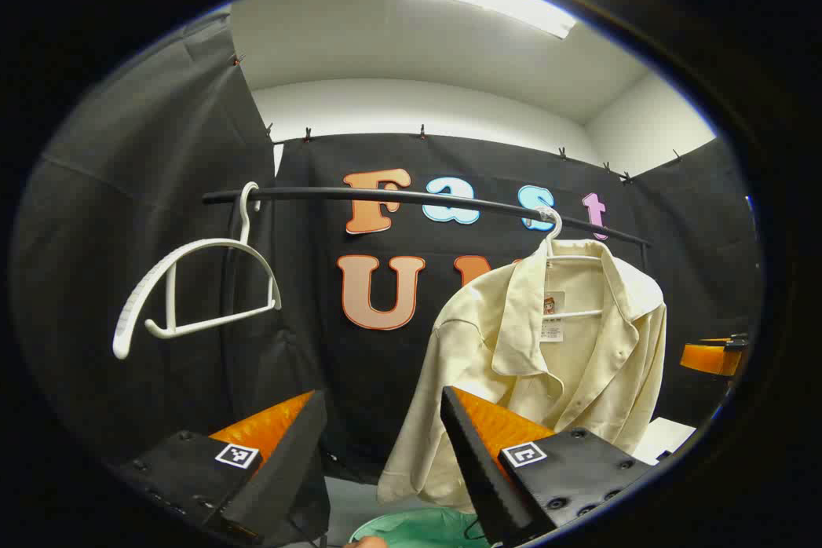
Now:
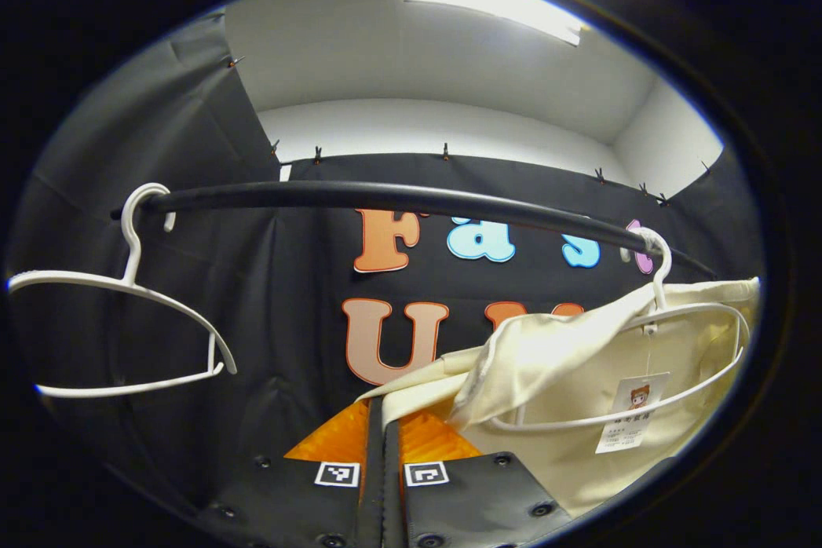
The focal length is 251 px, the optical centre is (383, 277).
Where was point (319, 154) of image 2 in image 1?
[309, 134]
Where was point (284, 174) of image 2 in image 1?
[277, 152]
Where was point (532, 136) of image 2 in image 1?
[505, 116]
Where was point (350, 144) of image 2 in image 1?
[336, 123]
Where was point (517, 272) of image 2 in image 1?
[481, 232]
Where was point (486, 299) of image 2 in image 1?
[455, 253]
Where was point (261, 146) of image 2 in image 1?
[259, 130]
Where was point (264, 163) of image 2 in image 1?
[261, 145]
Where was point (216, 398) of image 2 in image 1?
[238, 346]
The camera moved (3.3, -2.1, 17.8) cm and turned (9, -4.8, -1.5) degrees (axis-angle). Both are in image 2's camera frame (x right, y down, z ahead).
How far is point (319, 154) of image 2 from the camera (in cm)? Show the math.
In image 1: (309, 134)
Lens distortion: too large to triangulate
Depth by eye ≈ 107.3 cm
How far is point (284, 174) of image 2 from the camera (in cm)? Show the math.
In image 1: (277, 152)
Lens distortion: too large to triangulate
Depth by eye ≈ 102.9 cm
